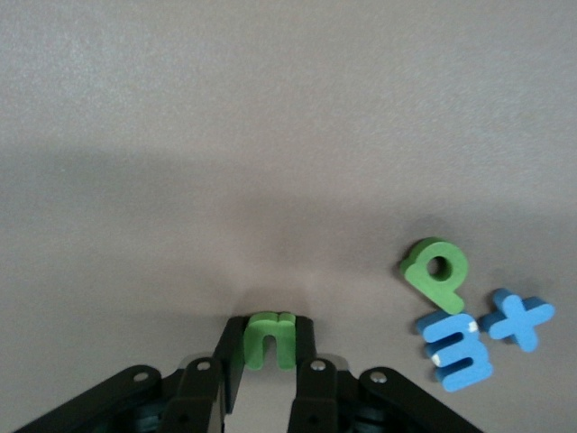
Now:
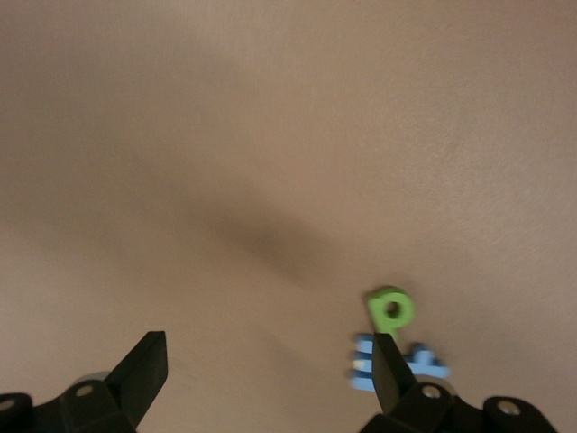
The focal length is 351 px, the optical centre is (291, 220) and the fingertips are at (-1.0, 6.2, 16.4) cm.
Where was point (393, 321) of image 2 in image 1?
[448, 282]
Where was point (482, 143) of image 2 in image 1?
out of view
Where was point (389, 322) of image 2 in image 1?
[445, 286]
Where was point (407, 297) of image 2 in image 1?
[446, 243]
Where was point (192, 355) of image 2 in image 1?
out of view
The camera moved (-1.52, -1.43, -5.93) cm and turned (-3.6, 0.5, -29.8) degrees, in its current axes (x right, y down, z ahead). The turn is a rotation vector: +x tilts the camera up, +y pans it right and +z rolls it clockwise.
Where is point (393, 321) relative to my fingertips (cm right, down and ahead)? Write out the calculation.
Same point in image 1: (448, 282)
Lens distortion: small
Corrected for the turn = (448, 282) rotated by (3.6, -0.5, 29.8) degrees = (397, 328)
Shift in y = 328 - 321 = 7 px, too small to triangulate
Depth ≈ 21.4 cm
Right of the camera = (x - centre x) × depth / focal length = (393 - 291) × 21.4 / 351 = 6.2 cm
Down from the camera = (y - centre y) × depth / focal length = (321 - 220) × 21.4 / 351 = 6.2 cm
Offset = (right, down, depth) - fingertips = (6.2, 6.2, 21.4) - (-1.0, 6.2, 16.4) = (7.2, 0.0, 5.0) cm
Would the fingertips close on that exact spot? no
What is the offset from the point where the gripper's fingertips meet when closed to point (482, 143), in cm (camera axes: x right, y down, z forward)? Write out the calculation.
Same point in image 1: out of view, so can't triangulate
Depth ≈ 19.4 cm
Right of the camera = (x - centre x) × depth / focal length = (482 - 291) × 19.4 / 351 = 10.6 cm
Down from the camera = (y - centre y) × depth / focal length = (143 - 220) × 19.4 / 351 = -4.3 cm
Offset = (right, down, depth) - fingertips = (10.6, -4.3, 19.4) - (-1.0, 6.2, 16.4) = (11.6, -10.5, 3.0) cm
Would the fingertips close on that exact spot? no
